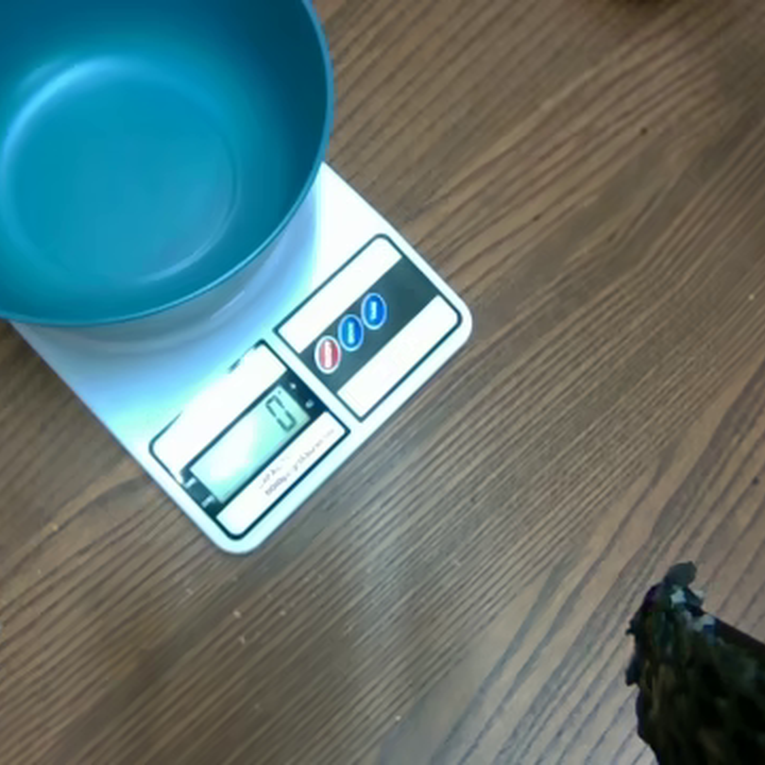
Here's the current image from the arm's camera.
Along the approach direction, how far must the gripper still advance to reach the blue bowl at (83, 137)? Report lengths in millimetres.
That'd be 242 millimeters.
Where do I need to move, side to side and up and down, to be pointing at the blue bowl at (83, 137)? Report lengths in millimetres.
Approximately 99 millimeters left and 37 millimeters up.
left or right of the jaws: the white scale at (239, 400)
Left, as far as I can tell.
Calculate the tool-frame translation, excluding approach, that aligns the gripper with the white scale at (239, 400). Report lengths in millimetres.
Go 32 millimeters left and 64 millimeters down.
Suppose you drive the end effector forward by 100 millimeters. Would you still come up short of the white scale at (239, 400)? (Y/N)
Y.
